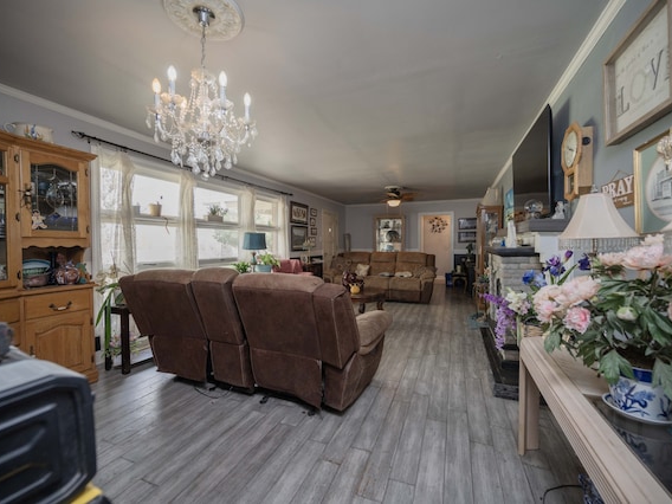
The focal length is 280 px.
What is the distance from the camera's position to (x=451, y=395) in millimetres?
2216

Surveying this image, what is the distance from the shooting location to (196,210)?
4.24m

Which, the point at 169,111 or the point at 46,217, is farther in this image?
the point at 46,217

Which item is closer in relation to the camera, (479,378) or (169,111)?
(169,111)

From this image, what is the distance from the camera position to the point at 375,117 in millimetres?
2800

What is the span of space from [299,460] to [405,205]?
7810 millimetres

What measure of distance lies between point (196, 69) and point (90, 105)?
1.50m

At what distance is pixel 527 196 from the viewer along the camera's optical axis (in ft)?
8.34

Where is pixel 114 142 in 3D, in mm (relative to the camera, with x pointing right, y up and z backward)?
(-2402, 1189, -3141)

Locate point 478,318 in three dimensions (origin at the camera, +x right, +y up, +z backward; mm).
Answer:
(2193, -1024, -4298)

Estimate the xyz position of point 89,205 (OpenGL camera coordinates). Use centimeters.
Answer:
(-225, 43, -265)

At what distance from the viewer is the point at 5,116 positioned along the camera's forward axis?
2384 millimetres

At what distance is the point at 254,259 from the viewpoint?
4.81 m

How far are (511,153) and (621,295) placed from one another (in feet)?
12.2

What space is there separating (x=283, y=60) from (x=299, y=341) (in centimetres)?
188

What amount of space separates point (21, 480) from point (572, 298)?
1.34 metres

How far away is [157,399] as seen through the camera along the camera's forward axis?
2.24m

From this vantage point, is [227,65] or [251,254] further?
[251,254]

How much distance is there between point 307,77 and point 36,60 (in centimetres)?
184

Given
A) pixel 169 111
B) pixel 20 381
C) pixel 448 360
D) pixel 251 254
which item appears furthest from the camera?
pixel 251 254

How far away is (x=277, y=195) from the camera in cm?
582

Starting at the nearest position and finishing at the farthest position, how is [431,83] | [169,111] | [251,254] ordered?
1. [169,111]
2. [431,83]
3. [251,254]

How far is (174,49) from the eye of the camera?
1.85 m
